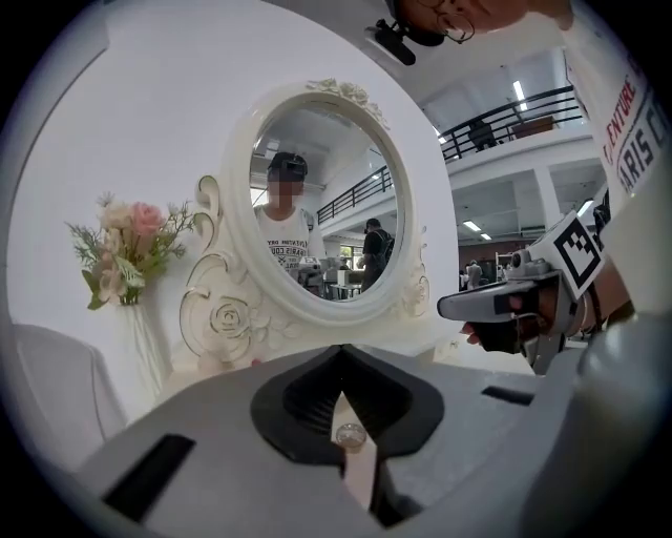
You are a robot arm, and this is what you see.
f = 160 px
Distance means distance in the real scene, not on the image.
How far from pixel <476, 208> is pixel <250, 130>? Tell me briefly. Just about 4.594 m.
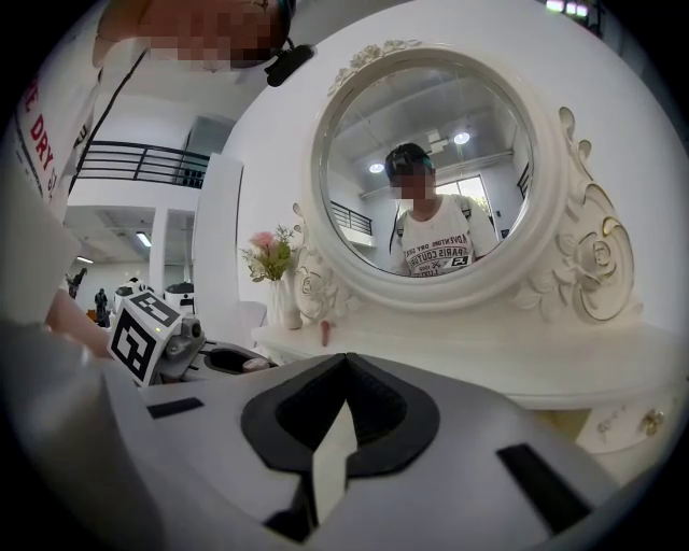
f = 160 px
How far from pixel <337, 164> is pixel <244, 278>? Tell me briefly. Just about 0.796 m.
